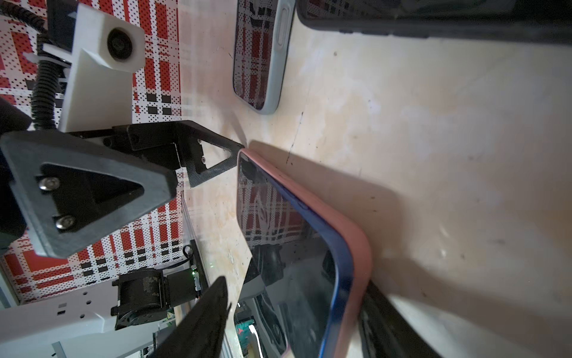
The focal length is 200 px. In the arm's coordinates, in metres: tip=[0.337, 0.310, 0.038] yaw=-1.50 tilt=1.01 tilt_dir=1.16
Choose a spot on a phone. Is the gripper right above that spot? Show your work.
Phone: pixel (265, 18)
Where the gripper would land: (332, 269)
Error right in the picture ~ -0.041 m
Error up in the picture ~ 0.141 m
Picture right, in the arm's axes = (cos(yaw), sin(yaw)) = (cos(-1.50), sin(-1.50)) = (0.071, -0.997)
Picture up, in the arm's axes = (-sin(yaw), cos(yaw)) = (0.997, 0.071)
Move = error right * picture right + error up * picture up = -0.041 * (0.071, -0.997) + 0.141 * (0.997, 0.071) = (0.138, 0.051) m
Goal = tip + move = (0.337, 0.310) + (0.138, 0.051) = (0.475, 0.361) m
Distance to move = sqrt(0.138**2 + 0.051**2) = 0.147 m
Lined up (within 0.02 m)? 0.147 >= 0.02, so no
